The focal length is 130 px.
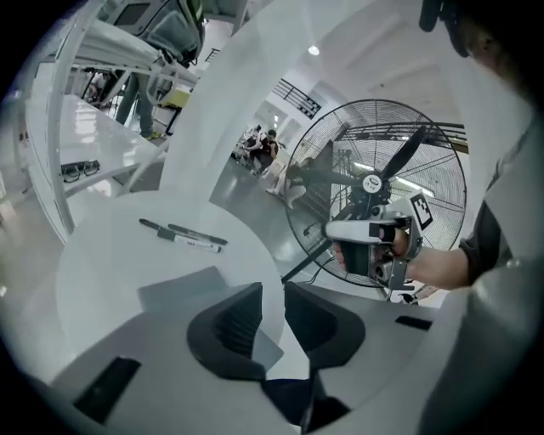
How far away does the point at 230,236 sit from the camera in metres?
0.36

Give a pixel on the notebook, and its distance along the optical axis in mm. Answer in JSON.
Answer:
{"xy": [183, 290], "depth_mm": 185}

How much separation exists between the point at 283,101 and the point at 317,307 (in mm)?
5917

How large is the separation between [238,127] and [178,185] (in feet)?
1.27

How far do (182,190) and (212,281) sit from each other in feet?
1.62

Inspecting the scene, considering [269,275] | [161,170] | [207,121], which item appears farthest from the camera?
[161,170]

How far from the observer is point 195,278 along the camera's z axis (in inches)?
8.60

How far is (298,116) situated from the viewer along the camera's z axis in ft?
13.31

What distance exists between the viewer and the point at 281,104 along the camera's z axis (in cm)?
393.4

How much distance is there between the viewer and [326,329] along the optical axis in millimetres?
51

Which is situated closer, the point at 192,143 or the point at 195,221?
the point at 195,221

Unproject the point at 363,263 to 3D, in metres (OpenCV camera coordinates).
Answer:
(0.157, 0.077, 0.184)

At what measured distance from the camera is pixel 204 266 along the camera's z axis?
0.817 ft

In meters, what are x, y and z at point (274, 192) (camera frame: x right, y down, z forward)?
(0.070, -0.453, 2.200)

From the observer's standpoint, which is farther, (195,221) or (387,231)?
(195,221)

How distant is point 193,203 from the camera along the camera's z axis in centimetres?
35.9

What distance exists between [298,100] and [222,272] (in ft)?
20.06

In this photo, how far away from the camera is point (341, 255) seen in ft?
0.61
